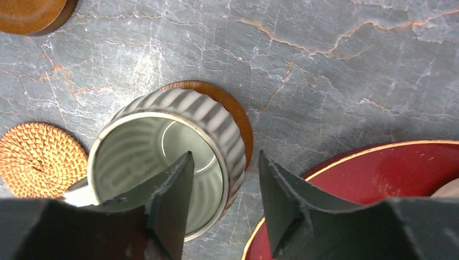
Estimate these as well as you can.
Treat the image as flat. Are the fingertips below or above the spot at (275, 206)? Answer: Above.
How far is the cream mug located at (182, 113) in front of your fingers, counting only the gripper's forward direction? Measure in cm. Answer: Approximately 0.5 cm.
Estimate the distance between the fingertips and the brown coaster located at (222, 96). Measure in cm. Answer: Approximately 6.5 cm.
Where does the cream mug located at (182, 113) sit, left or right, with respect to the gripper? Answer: Left.
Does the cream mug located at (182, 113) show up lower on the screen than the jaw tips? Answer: No.
